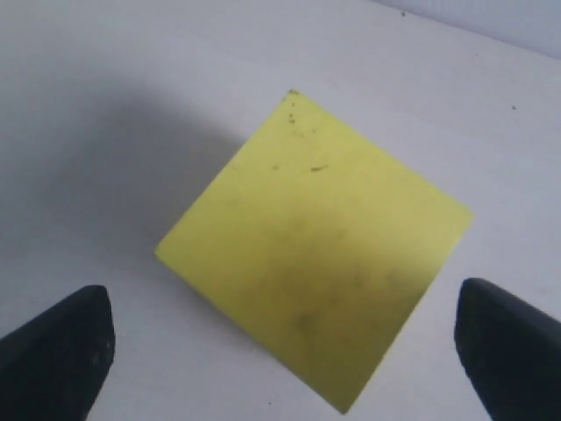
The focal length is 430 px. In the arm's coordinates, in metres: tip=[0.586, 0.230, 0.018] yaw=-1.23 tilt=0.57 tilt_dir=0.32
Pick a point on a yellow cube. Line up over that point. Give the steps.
Yellow cube: pixel (316, 241)
Spot straight below the gripper: (284, 314)
Offset right in the image ≈ 0.007 m
Offset up in the image ≈ 0.019 m
Image right, in the arm's axes = (cos(yaw), sin(yaw)) = (cos(-1.23), sin(-1.23)) = (0.334, -0.942)
Image up, in the arm's axes = (-sin(yaw), cos(yaw)) = (0.942, 0.334)
Move = offset right × image right + offset up × image up = 0.007 × (0.334, -0.942) + 0.019 × (0.942, 0.334) = (0.020, 0.000) m
New position = tip + move = (0.586, 0.230) + (0.020, 0.000) = (0.606, 0.230) m
Length of the move = √(0.020² + 0.000²) = 0.02000 m
Lined up already (within 0.02 m)? 0.02000 ≥ 0.02, so no
